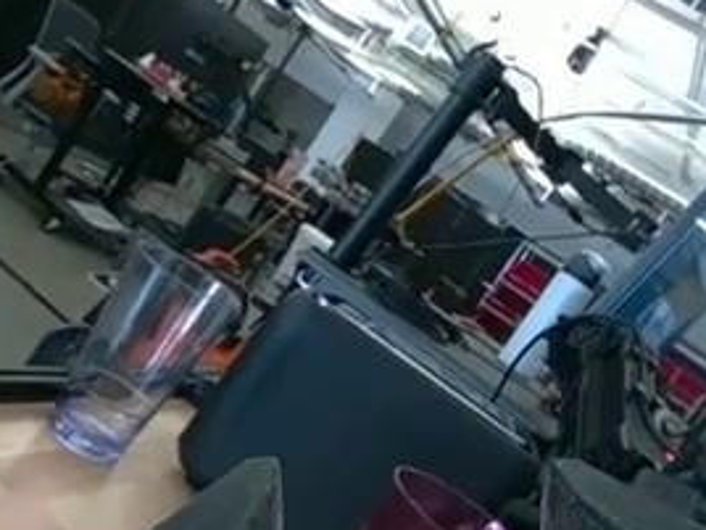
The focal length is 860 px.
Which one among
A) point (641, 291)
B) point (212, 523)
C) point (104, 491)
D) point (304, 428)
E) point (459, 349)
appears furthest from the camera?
point (459, 349)

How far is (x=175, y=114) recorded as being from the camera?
478.8 cm

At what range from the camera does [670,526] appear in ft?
0.271

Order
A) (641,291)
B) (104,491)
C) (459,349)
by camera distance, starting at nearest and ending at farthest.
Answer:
1. (104,491)
2. (641,291)
3. (459,349)

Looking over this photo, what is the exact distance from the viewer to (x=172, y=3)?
4982 mm

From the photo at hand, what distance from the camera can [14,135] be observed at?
5.440 meters

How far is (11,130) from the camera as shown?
5.432m

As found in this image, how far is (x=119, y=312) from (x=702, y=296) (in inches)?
39.91

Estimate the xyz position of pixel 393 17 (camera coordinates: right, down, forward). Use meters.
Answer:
(0.249, -1.513, 5.430)

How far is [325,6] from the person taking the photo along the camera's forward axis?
5504 mm

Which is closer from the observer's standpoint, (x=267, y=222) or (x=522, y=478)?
(x=522, y=478)

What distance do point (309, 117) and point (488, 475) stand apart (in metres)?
4.860

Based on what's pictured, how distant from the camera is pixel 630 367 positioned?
817 mm

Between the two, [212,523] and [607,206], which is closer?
[212,523]

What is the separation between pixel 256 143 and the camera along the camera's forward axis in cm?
521.1

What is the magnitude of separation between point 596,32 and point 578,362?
14.133 feet

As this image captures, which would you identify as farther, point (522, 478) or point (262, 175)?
point (262, 175)

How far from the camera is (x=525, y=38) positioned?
4.989 m

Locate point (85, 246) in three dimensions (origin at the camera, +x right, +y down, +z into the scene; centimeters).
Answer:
(-140.5, -9.1, 448.3)

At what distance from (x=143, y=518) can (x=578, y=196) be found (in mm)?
973

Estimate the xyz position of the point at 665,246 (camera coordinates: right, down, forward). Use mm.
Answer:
(372, -20, 1031)

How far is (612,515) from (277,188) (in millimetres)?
4996

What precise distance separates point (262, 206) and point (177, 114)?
70.2 cm
